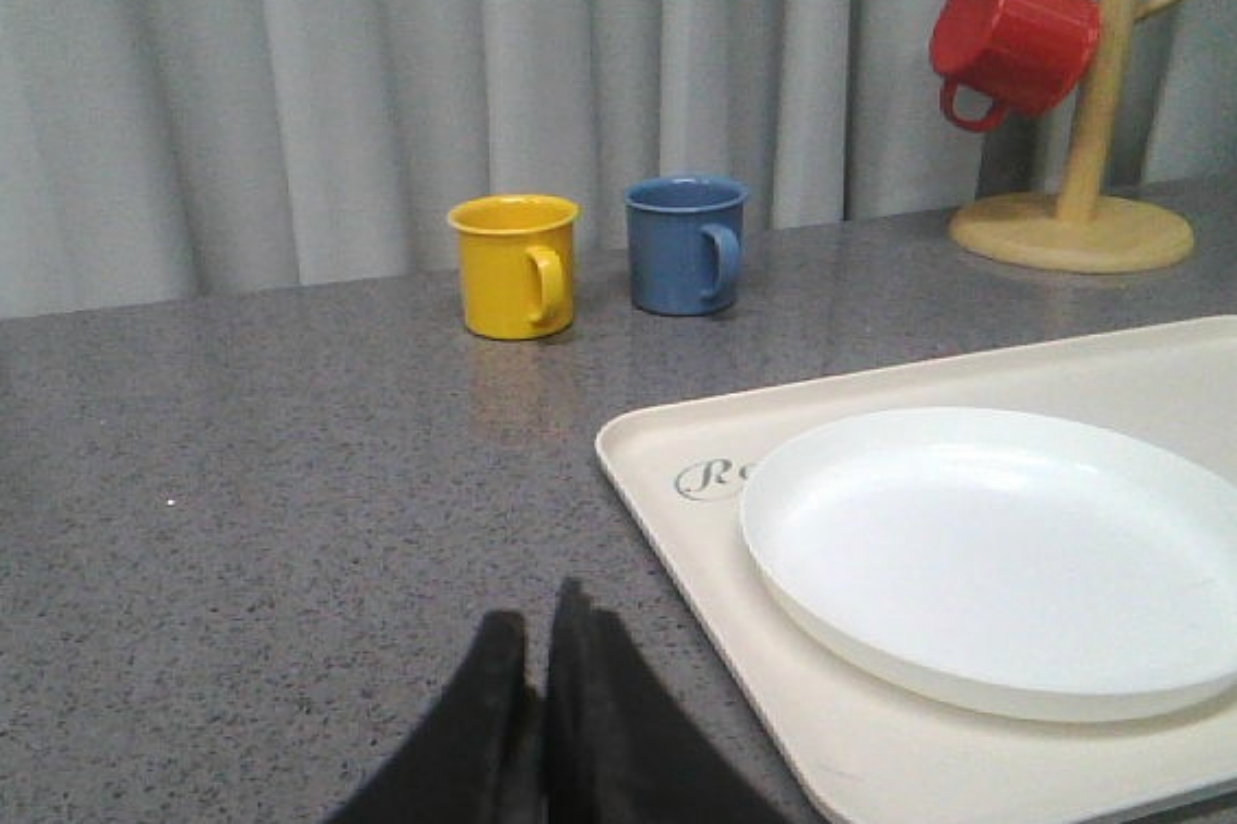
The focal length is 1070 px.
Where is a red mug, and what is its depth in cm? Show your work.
Pixel: (1015, 38)
Edge pixels: (935, 33), (1078, 79)
Apparent span = √((1078 - 935)² + (79 - 33)²) = 150 px
True span ≈ 9.3 cm
Depth = focal length · true span / apparent span = 1070 · 9.3 / 150 = 66.3 cm
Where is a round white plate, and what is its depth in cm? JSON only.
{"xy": [1004, 562], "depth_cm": 40.2}
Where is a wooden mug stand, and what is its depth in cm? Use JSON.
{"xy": [1082, 230], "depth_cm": 72.6}
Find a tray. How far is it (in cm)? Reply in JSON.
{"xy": [927, 781], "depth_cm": 31.1}
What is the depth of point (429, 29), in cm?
70.3
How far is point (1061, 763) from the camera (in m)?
0.314
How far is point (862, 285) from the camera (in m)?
0.691
